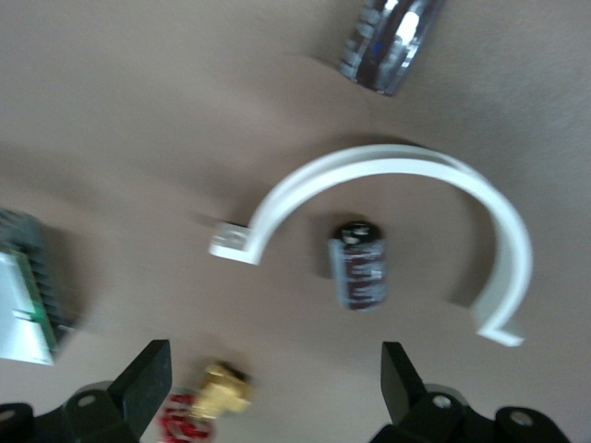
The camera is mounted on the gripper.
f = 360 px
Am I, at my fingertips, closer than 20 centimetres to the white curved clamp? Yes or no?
yes
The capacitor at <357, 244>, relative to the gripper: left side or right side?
right
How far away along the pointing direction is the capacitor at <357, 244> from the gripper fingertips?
about 3.7 centimetres
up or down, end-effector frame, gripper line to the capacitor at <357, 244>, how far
4.9 centimetres up
